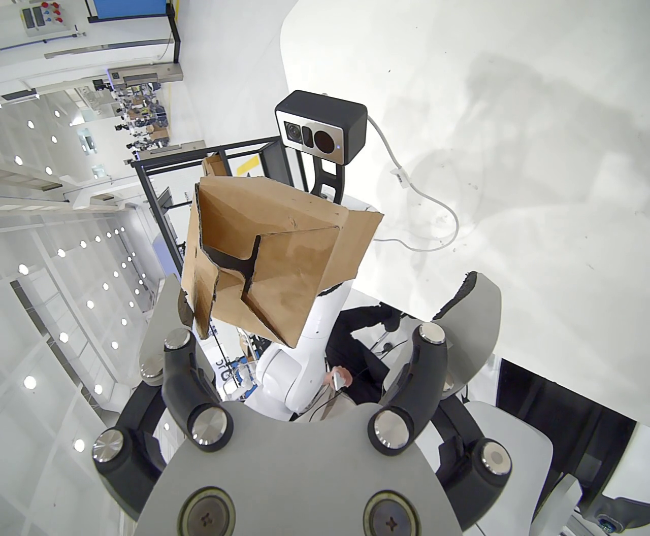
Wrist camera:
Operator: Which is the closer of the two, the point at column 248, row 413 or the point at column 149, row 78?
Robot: The point at column 248, row 413.
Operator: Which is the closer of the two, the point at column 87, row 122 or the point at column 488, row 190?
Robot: The point at column 488, row 190.
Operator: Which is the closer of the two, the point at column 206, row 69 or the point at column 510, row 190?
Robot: The point at column 510, row 190.
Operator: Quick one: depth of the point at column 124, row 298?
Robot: 4.74 metres.
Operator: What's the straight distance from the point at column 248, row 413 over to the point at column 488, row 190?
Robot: 0.34 metres.
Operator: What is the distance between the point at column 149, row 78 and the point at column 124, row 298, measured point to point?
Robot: 3.93 metres.
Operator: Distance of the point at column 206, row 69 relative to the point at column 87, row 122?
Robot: 2.93 metres.
